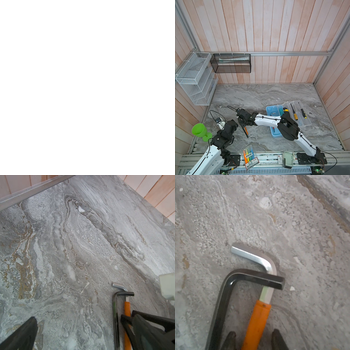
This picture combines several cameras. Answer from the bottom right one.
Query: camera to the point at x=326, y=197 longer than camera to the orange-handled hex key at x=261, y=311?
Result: Yes
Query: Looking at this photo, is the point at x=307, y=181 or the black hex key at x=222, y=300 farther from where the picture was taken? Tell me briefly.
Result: The point at x=307, y=181 is further.
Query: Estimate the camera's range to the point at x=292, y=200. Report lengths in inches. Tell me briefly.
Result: About 4.6 in from the camera.
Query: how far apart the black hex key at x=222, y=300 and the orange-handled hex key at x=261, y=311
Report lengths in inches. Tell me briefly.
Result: 1.2 in or so.
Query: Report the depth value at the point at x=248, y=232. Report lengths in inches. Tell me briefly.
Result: Depth: 4.3 in.
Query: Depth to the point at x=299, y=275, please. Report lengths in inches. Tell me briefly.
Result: That's 4.2 in.
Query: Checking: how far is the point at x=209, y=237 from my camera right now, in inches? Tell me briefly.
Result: Roughly 4.3 in.
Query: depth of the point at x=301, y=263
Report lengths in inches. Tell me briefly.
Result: 4.3 in or so.
